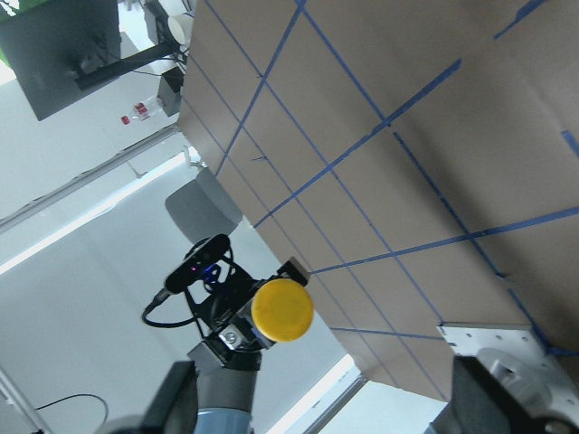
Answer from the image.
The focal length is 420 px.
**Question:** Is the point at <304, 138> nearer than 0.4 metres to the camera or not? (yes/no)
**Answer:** No

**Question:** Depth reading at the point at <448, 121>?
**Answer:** 0.608 metres

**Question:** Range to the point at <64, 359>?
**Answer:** 2.418 metres

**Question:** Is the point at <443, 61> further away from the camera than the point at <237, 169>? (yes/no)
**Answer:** No

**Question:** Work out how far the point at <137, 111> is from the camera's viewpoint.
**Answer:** 1.582 metres

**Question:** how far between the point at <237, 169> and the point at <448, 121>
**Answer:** 0.862 metres

